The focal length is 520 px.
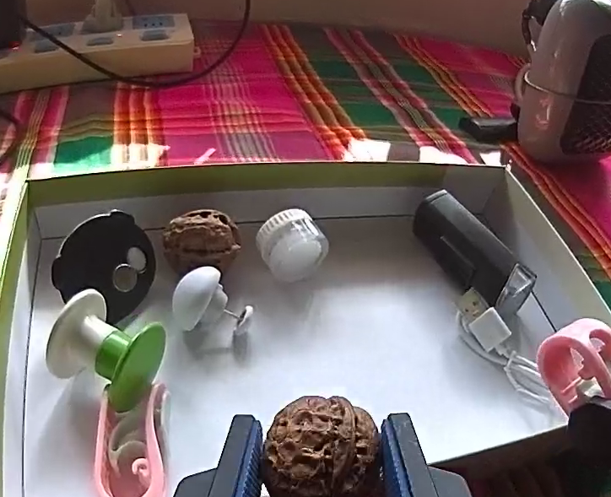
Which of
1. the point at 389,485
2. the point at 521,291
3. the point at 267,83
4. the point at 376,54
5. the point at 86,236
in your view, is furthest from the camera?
the point at 376,54

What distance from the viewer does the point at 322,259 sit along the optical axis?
0.748 ft

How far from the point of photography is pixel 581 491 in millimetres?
172

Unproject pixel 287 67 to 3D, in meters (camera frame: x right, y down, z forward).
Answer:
(-0.015, -0.149, 0.407)

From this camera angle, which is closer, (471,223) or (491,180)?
(471,223)

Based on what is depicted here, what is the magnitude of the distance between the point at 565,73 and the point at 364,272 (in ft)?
0.68

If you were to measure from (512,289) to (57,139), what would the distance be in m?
0.27

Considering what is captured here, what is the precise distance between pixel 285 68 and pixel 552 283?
27.1cm

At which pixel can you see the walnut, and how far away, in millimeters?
(320,452), 103 millimeters

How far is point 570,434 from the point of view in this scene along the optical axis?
0.13m

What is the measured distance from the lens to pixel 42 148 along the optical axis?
0.28 m

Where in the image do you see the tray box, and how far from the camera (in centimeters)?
(16, 366), 16.3 centimeters

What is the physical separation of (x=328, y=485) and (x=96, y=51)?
34.6 centimetres

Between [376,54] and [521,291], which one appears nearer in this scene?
[521,291]

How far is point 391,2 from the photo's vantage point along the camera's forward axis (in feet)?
1.65

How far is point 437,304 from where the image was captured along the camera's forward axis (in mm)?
233

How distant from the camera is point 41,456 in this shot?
0.15 metres

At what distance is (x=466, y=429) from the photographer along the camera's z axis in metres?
0.19

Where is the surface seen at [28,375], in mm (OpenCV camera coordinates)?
(-106, 46, 173)
